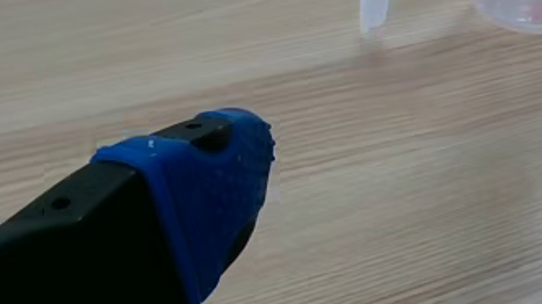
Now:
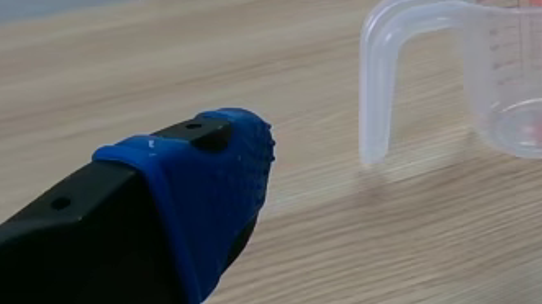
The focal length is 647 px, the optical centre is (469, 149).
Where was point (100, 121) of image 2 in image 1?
out of view
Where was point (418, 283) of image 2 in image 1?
[410, 136]
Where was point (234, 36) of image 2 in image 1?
out of view
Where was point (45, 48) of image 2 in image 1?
out of view
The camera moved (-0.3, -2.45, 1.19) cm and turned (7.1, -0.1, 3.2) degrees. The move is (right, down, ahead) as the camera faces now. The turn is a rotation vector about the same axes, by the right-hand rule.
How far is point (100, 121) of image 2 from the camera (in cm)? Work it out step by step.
Same point in image 1: out of view, so can't triangulate
Estimated depth ≈ 39.3 cm
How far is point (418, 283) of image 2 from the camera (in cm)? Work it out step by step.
Same point in image 1: (410, 136)
Lens distortion: small
Without the rotation = (410, 136) rotated by (-7.1, 0.1, -3.2) degrees = (412, 220)
Parallax in y = 220 - 283 = -63 px
Pixels from centre = 220 - 149 = 71 px
Depth = (focal length × move down - pixels from centre × move ahead) / parallax = (647 × (-2.45) - 71 × 1.19) / (-63) = (-1585.15 - 84.49) / (-63) = -1669.64 / (-63) = 26.5 cm
